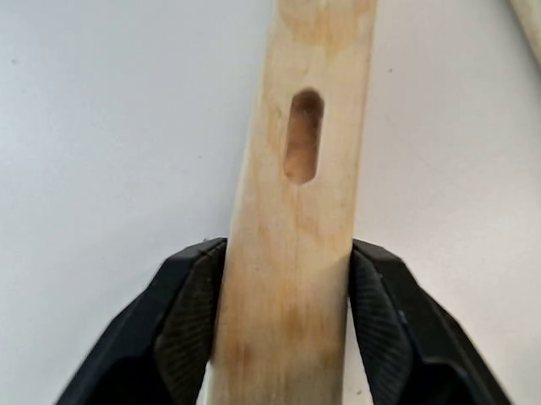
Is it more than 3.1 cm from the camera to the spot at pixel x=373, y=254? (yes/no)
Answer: Yes.
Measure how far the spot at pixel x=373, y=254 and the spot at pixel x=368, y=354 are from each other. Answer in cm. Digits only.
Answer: 2.8
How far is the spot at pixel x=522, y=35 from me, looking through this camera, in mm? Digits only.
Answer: 111
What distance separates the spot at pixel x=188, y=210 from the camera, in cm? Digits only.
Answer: 10.2
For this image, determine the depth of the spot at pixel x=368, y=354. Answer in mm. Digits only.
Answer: 71
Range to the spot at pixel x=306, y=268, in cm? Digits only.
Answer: 8.0
